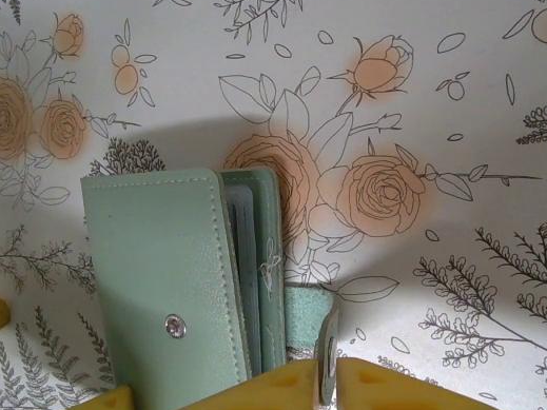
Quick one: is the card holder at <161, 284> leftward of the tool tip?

yes

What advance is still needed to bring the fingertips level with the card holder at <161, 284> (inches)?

1.8

